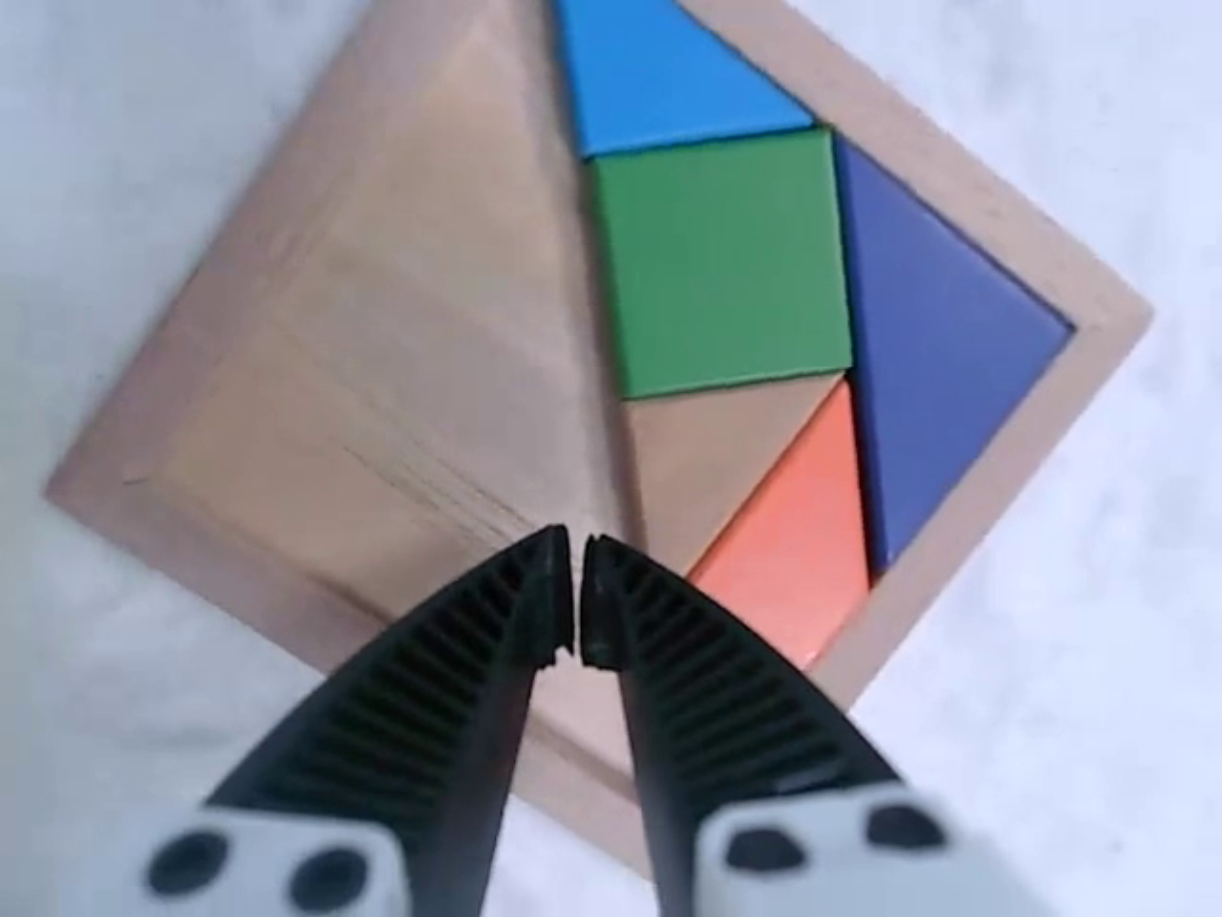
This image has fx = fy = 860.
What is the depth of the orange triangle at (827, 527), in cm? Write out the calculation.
Actual size: about 2.0 cm
Edges: (765, 480), (865, 556)
Apparent size = sqrt((865 - 765)^2 + (556 - 480)^2) = 126 px
Distance = focal length * actual size / apparent size = 860 * 2.0 / 126 = 13.7 cm
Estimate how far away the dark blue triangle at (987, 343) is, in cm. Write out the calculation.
Actual size: about 3.4 cm
Edges: (854, 353), (1071, 337)
Apparent size = sqrt((1071 - 854)^2 + (353 - 337)^2) = 218 px
Distance = focal length * actual size / apparent size = 860 * 3.4 / 218 = 13.4 cm
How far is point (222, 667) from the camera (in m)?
0.138
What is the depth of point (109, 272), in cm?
13.1
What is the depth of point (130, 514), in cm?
13.2
